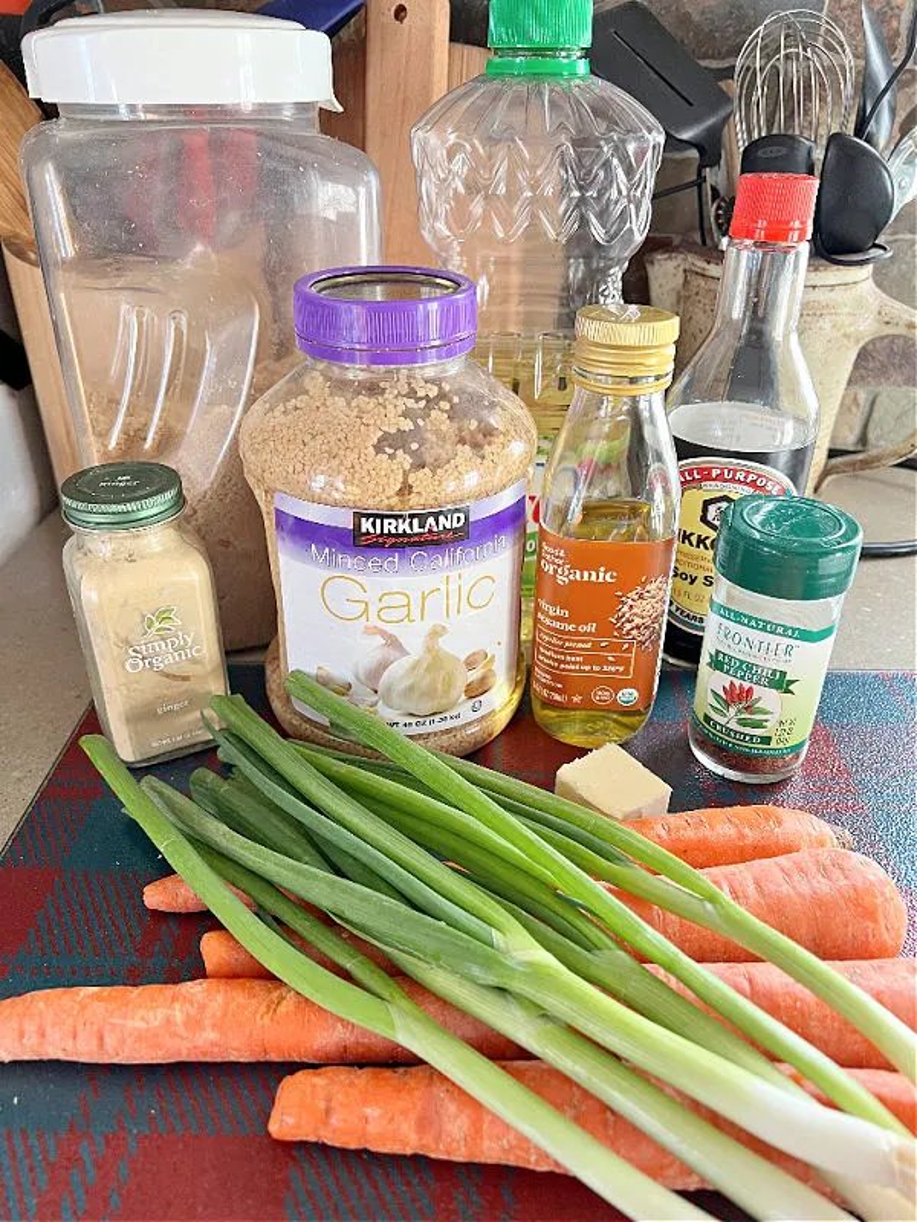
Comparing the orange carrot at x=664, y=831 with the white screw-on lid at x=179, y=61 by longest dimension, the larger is the orange carrot.
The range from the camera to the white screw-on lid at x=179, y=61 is 49.1cm.
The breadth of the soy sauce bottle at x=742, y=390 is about 5.7cm.
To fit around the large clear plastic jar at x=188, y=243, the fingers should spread 12.9cm.
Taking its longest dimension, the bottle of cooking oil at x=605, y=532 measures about 16.8cm.
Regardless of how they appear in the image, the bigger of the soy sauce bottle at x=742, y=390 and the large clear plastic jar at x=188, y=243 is the large clear plastic jar.
